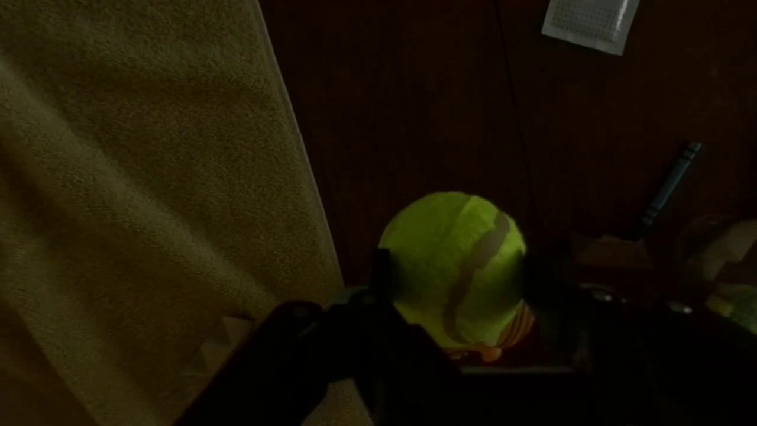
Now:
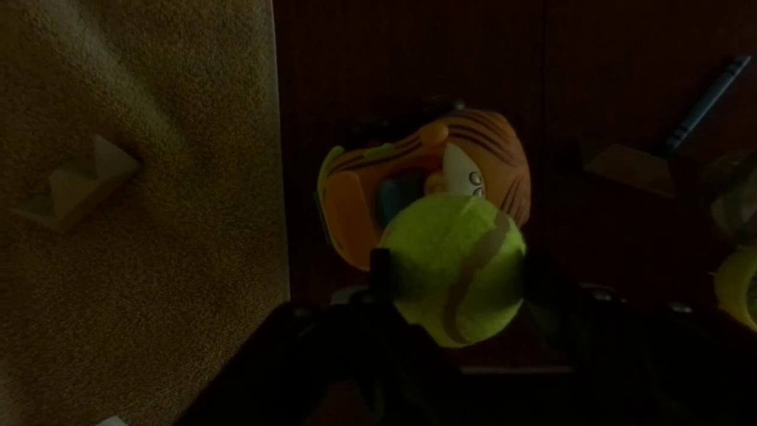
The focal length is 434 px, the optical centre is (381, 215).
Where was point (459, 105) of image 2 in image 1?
hidden
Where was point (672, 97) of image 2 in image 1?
[640, 185]
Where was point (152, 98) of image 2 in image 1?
[251, 277]
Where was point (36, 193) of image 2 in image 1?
[190, 355]
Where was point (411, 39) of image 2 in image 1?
[424, 191]
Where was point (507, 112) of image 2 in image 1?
hidden
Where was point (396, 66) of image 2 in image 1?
hidden
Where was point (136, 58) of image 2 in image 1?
[235, 253]
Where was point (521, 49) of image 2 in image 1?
[510, 178]
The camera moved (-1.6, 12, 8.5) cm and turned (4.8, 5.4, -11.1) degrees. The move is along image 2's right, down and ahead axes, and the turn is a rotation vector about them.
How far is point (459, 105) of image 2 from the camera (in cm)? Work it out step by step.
Same point in image 1: hidden, so can't triangulate
Depth: about 24.7 cm
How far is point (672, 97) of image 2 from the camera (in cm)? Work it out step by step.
Same point in image 1: (640, 185)
Lens distortion: small
With the camera's turn undone = (640, 185) rotated by (-4.8, -5.4, 11.1) degrees = (586, 266)
Parallax in y = 266 - 97 = 169 px
Pixels from centre = 266 - 215 = 51 px
Depth = (focal length * move down - pixels from centre * move ahead) / parallax = (434 * 12 - 51 * 8.5) / 169 = (5208 - 433.5) / 169 = 4774.5 / 169 = 28.3 cm
